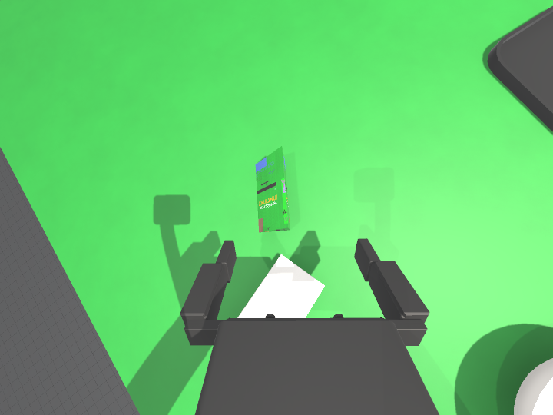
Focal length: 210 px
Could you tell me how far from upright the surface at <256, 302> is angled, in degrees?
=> 82°
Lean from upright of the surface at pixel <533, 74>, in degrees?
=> 90°
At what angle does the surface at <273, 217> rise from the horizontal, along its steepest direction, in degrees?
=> 50°
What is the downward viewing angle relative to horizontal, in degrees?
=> 79°
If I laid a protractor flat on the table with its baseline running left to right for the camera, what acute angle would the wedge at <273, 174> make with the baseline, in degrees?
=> 86°
